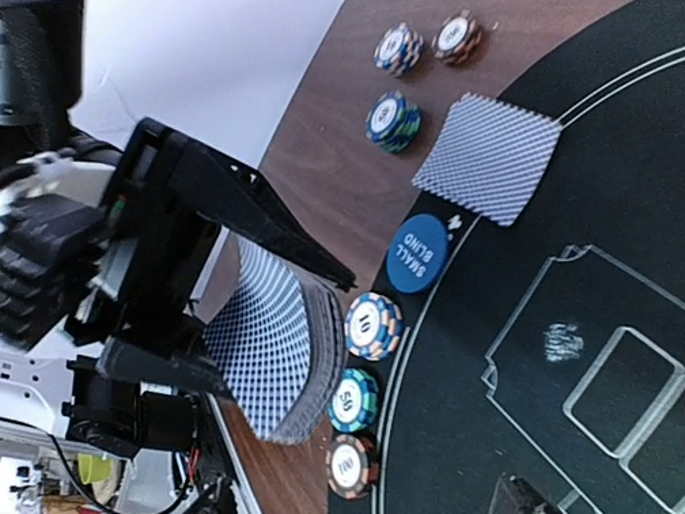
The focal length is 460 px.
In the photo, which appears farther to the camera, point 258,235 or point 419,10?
point 419,10

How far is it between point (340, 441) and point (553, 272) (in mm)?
162

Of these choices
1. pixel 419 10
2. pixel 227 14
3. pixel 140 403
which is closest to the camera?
pixel 419 10

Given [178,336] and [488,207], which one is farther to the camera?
[488,207]

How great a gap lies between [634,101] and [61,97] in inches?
10.49

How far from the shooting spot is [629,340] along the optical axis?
161 mm

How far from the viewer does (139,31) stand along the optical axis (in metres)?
0.460

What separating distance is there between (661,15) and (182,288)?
11.13 inches

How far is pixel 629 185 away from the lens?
17.7 cm

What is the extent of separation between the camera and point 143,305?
0.191m

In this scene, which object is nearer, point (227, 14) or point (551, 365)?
point (551, 365)

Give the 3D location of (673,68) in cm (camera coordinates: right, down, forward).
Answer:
(15.6, -9.0, 16.7)

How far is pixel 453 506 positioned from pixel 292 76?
0.507m

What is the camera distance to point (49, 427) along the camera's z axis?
1.142 feet

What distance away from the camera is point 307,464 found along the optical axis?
309mm

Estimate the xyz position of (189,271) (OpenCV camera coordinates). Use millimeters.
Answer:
(-74, 7, 215)

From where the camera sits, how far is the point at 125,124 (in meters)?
0.510

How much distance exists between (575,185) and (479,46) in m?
0.140

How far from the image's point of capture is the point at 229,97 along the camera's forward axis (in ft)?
1.762

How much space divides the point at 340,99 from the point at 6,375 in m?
0.402

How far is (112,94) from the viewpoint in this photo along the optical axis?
0.485m

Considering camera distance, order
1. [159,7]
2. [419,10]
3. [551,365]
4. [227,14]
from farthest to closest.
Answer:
[227,14] → [159,7] → [419,10] → [551,365]

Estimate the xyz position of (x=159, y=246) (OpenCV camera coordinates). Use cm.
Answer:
(-7.6, -0.4, 18.1)
